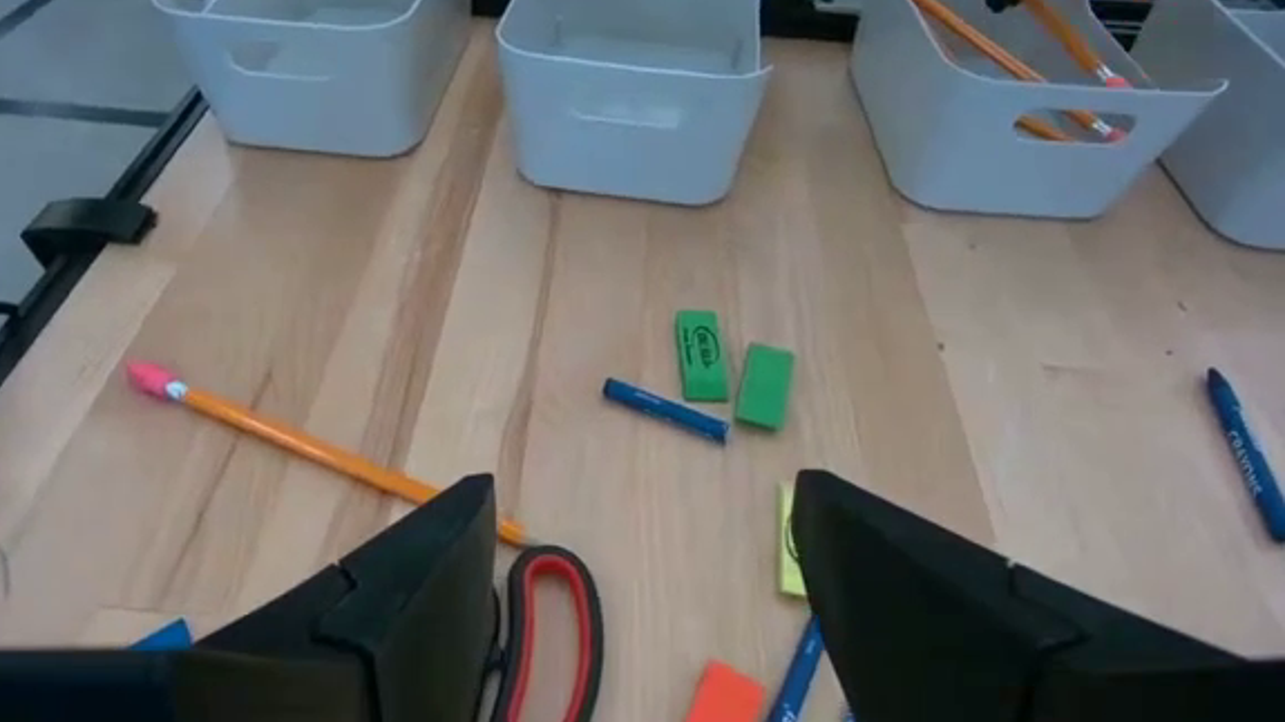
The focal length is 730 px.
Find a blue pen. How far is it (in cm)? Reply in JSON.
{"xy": [664, 410], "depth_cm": 30.7}
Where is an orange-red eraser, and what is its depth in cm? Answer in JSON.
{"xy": [716, 720], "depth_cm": 23.0}
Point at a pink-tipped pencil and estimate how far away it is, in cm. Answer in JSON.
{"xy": [313, 445], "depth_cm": 28.9}
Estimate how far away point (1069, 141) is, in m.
0.356
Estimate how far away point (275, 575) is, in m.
0.261
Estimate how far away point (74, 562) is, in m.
0.262
